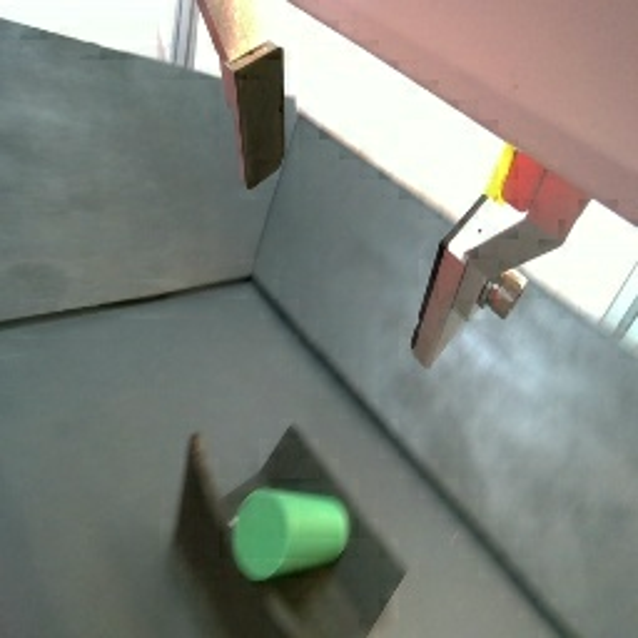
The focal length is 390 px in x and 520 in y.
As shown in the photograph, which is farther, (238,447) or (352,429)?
(352,429)

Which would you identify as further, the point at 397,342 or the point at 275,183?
the point at 275,183

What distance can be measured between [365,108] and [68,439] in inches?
20.84

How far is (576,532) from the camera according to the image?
337 mm

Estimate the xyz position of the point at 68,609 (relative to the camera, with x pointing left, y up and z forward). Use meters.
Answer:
(0.139, -0.123, 0.220)

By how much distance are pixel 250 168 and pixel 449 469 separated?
12.48 inches

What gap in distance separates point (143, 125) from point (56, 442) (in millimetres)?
275

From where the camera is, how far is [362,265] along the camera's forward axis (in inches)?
19.06

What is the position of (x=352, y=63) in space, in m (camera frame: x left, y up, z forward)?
(-0.066, 0.310, 0.620)

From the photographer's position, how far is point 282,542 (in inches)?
7.71

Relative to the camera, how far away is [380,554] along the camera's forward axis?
273 mm

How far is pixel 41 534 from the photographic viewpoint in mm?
241

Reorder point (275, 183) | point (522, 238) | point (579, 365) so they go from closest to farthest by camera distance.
point (522, 238), point (579, 365), point (275, 183)

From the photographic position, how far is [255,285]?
52.6 centimetres

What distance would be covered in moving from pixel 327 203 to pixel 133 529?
38.0 centimetres

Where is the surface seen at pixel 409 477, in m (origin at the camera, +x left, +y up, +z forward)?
(-0.097, -0.115, 0.385)

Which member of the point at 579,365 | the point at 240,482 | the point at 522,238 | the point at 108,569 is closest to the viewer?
the point at 522,238

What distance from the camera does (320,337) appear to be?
46.6cm

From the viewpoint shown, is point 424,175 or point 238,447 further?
point 424,175

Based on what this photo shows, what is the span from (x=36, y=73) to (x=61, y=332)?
0.186 m

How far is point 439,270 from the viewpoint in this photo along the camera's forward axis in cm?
10.5

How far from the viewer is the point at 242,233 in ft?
1.703

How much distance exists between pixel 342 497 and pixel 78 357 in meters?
0.247
